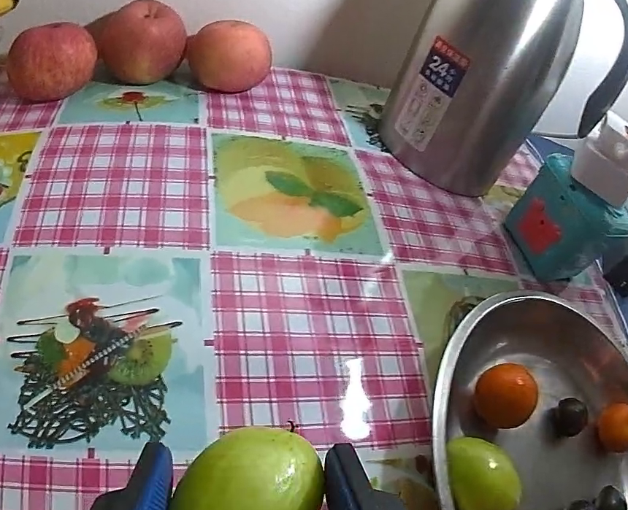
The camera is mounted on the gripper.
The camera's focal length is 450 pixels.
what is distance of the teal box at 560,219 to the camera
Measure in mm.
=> 322 millimeters.
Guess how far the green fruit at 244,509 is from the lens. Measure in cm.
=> 9.1 centimeters.
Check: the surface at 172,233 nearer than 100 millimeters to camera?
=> No.
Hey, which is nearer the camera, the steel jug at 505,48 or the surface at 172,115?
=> The steel jug at 505,48.
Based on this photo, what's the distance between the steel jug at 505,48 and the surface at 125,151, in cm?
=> 29.3 centimeters.
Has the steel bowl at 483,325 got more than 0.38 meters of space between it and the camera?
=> No.
